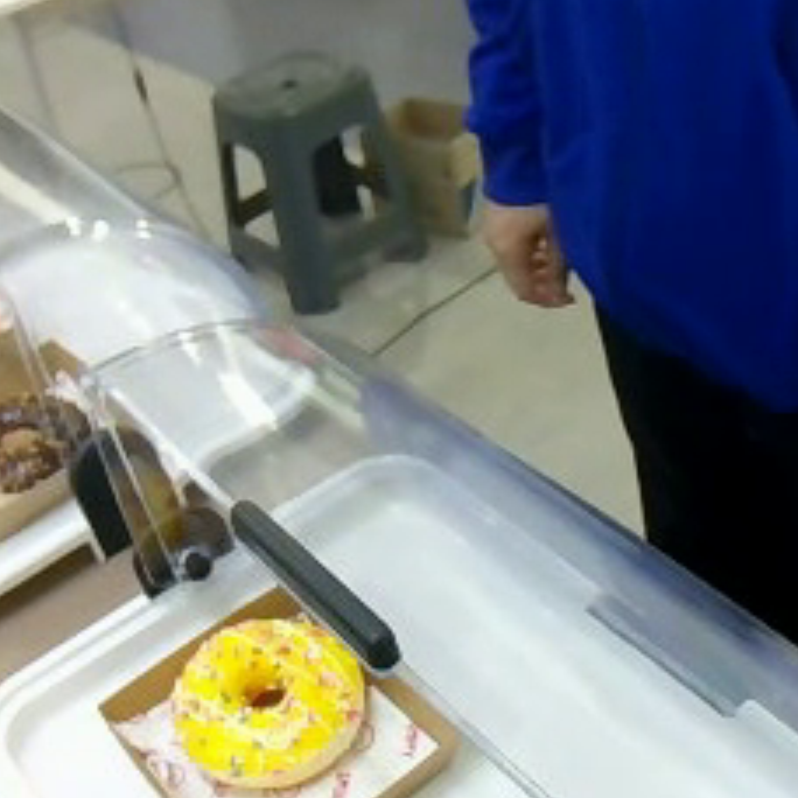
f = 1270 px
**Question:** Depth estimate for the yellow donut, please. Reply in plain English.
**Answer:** Around 60.8 cm.

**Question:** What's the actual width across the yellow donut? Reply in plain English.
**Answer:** Somewhere near 9.5 cm.

